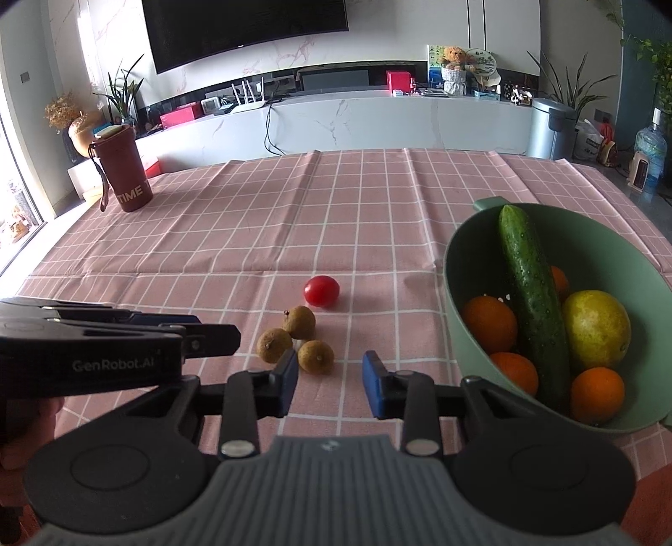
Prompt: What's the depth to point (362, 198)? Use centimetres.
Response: 41.4 cm.

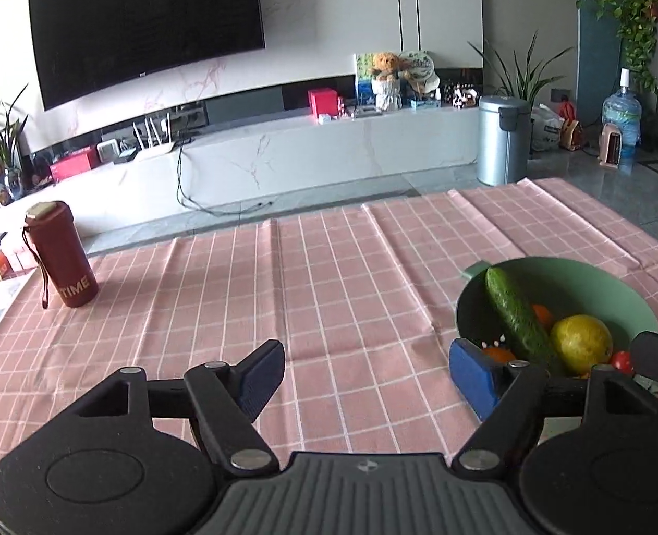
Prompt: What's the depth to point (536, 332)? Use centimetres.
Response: 31.0 cm.

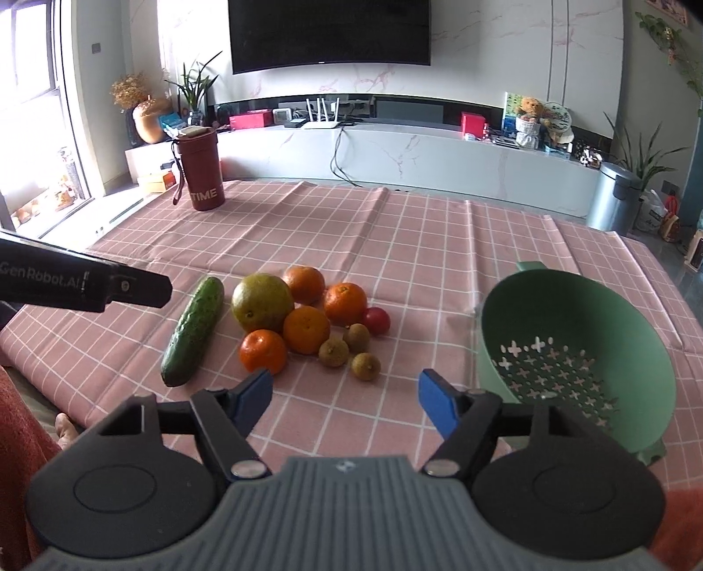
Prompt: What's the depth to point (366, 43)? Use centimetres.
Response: 141.6 cm.

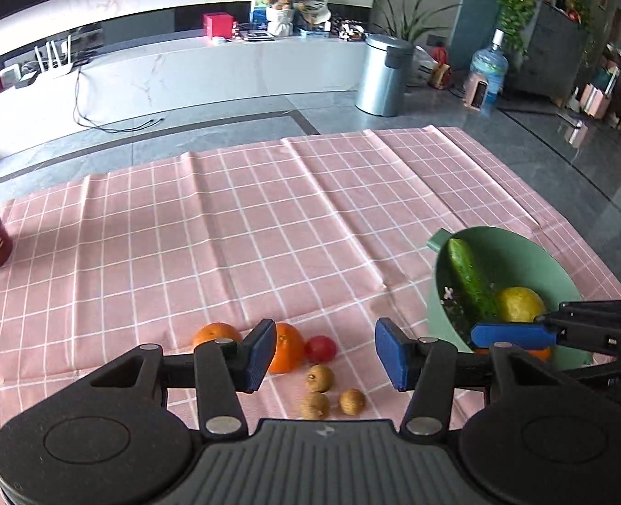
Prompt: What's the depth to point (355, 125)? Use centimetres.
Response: 155.5 cm.

